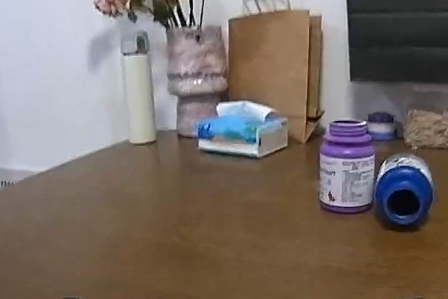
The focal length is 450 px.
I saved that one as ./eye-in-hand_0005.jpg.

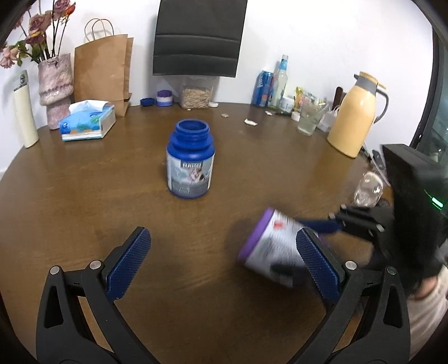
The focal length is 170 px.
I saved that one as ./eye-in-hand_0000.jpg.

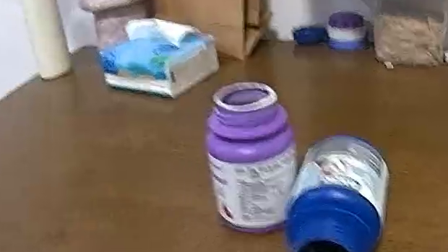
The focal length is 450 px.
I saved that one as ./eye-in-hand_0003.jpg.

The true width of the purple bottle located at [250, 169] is 6.2 cm.
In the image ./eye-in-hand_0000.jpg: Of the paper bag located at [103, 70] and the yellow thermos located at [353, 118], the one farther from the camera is the yellow thermos.
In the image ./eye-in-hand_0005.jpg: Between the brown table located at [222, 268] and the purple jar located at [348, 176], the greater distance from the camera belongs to the purple jar.
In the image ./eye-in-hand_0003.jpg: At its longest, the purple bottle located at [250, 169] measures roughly 11.1 cm.
